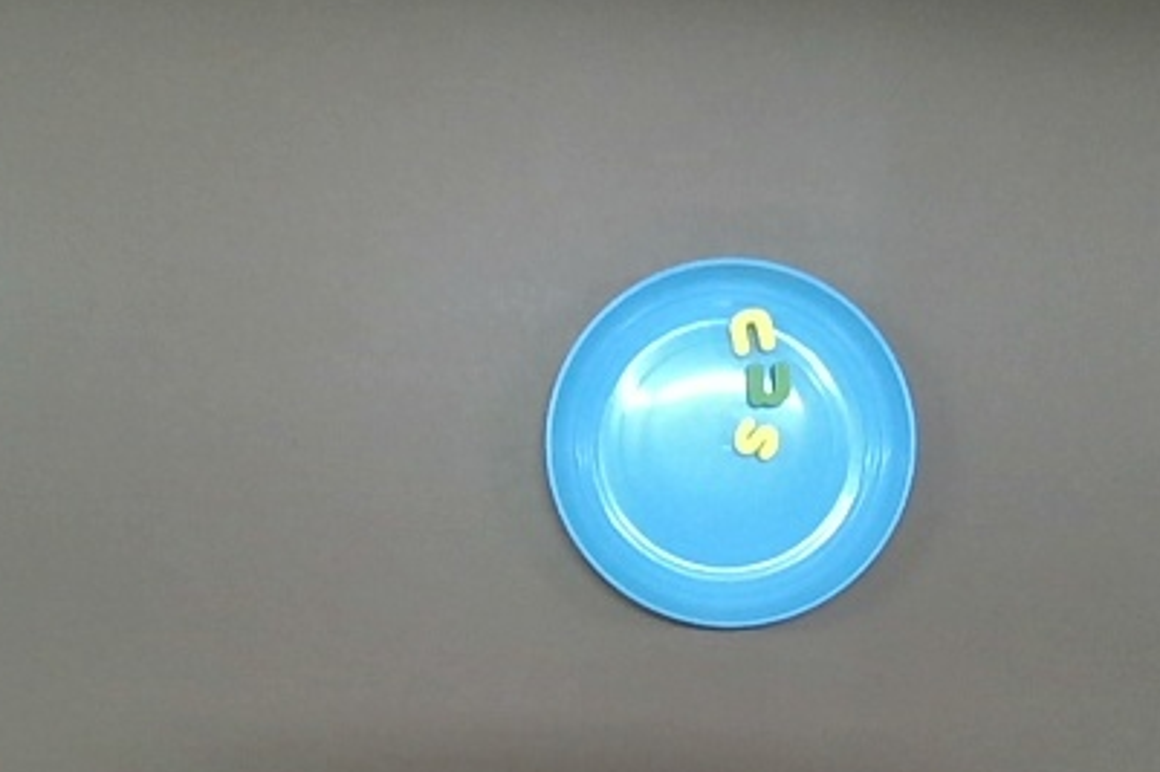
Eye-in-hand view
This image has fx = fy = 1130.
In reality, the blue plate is 7.7 inches wide.
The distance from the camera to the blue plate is 24.4 inches.
